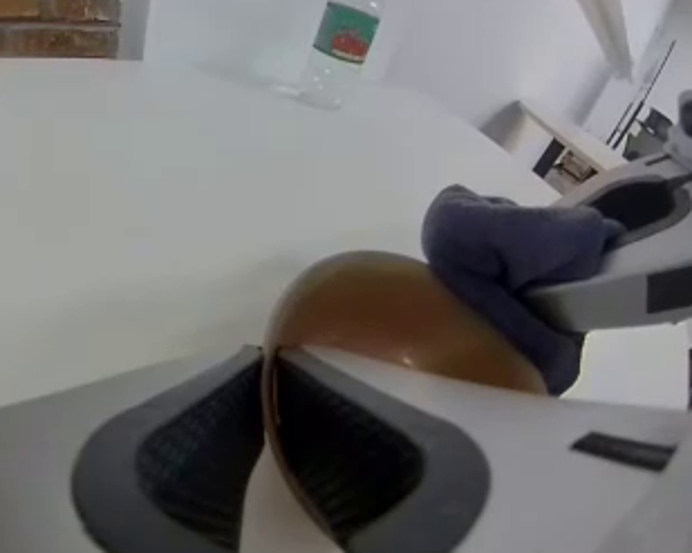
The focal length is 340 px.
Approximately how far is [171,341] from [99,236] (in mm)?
69

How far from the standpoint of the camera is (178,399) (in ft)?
0.227

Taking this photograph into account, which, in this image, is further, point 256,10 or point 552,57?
point 552,57

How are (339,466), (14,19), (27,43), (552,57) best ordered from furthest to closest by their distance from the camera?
(552,57) > (27,43) > (14,19) > (339,466)

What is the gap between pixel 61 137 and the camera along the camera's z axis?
0.524ft

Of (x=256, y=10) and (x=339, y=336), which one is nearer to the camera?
(x=339, y=336)

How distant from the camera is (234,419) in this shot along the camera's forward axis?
88 mm

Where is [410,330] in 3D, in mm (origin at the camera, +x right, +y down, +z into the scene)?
(30, 25, 166)

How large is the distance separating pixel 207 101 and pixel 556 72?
2128mm

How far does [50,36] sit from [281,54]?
354 mm

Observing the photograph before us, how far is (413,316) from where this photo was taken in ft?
0.535

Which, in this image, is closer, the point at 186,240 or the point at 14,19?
the point at 186,240

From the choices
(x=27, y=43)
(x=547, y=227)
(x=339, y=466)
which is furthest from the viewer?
(x=27, y=43)

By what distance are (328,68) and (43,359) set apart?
0.362 meters

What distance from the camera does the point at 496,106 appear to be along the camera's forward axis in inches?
56.50

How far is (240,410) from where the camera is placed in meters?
0.092

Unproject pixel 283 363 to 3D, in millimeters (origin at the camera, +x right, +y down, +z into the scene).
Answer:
(-18, 27, 103)

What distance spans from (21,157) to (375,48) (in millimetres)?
513

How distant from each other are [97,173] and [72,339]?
11.1 cm

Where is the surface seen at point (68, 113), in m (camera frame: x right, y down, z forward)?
(-0.205, -0.115, 0.174)

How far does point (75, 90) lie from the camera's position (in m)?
0.192

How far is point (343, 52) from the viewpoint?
1.017 feet

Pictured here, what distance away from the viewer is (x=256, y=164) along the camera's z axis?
0.240 meters
